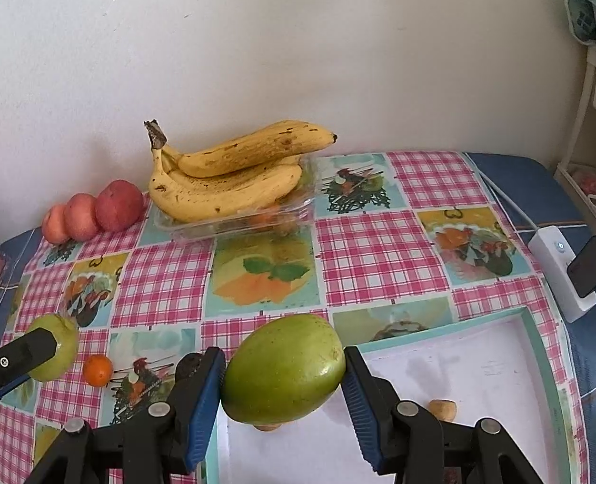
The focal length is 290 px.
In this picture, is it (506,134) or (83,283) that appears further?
(506,134)

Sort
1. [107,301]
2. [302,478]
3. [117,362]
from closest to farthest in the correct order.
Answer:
[302,478] < [117,362] < [107,301]

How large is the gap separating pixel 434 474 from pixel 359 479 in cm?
17.1

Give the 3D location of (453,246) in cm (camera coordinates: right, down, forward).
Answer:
(17.1, 0.1, 28.9)

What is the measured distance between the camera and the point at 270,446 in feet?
0.617

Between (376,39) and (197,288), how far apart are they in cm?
37.5

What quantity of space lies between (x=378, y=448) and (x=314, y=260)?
0.241 meters

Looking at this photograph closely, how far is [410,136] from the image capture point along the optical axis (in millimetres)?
403

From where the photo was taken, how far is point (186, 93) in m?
0.343

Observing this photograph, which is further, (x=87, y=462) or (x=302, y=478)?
(x=302, y=478)

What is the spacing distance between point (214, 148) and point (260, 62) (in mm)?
137

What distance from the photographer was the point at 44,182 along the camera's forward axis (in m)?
0.397

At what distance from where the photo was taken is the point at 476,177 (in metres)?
0.363

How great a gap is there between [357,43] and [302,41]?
2.69 inches

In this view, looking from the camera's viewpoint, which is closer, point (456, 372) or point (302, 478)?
point (302, 478)

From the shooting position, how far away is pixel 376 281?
0.271 meters

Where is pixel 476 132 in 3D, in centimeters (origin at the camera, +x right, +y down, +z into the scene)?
(29.0, -18.6, 38.8)

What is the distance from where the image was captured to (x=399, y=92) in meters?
0.354

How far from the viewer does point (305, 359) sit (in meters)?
0.090

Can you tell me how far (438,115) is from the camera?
1.228 feet

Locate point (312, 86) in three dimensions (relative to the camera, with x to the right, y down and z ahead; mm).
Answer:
(21, -208, 351)

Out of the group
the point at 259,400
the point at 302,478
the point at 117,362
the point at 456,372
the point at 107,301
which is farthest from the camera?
the point at 107,301

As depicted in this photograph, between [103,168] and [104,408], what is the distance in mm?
378
